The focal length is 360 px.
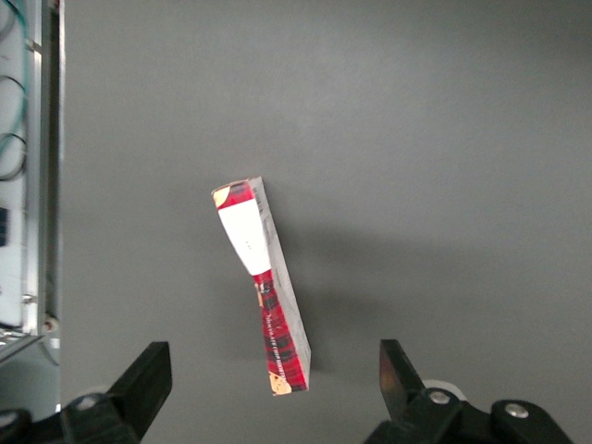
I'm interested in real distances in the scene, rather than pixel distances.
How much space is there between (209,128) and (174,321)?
0.854 ft

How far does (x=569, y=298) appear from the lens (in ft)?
1.386

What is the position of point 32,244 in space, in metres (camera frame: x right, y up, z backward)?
(-0.370, -0.025, -0.496)

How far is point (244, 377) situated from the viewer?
0.491 m

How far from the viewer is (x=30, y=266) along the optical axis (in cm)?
50.4

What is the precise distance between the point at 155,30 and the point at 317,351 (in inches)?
17.33

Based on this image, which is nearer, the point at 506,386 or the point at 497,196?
the point at 497,196

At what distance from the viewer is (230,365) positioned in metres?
0.490

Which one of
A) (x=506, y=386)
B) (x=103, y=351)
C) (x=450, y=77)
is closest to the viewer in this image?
(x=450, y=77)

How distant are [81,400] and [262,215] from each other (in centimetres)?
29.0

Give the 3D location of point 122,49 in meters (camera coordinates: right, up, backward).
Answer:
(-0.209, 0.211, -0.423)

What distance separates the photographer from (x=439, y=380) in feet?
1.511

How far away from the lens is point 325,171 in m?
0.425

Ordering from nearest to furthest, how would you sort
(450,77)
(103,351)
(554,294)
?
(450,77), (554,294), (103,351)

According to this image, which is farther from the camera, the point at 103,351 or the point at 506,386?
the point at 103,351

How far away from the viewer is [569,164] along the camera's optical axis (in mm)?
394

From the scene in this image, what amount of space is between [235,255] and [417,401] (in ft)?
1.221

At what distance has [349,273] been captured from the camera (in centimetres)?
44.6

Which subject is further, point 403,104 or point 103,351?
point 103,351

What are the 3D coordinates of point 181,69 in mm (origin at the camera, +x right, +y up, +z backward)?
(-137, 185, -420)

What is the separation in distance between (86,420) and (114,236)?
418 mm

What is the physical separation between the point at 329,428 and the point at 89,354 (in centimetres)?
35.6

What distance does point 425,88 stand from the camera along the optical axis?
0.395 metres
